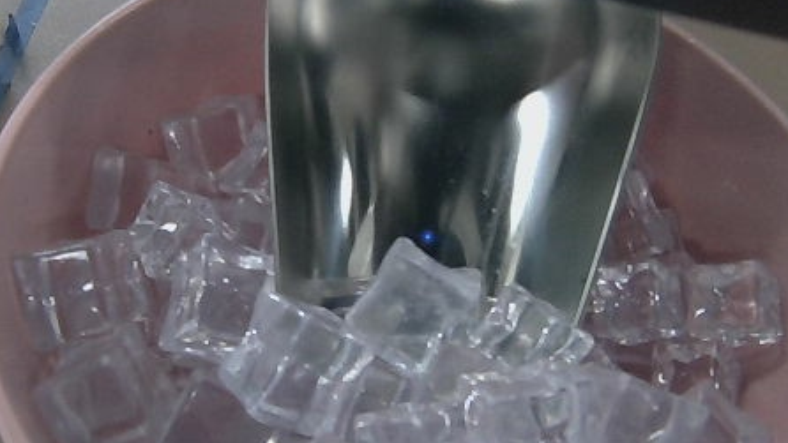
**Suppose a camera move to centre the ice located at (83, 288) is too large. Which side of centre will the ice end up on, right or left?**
right

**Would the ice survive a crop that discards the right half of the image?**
yes

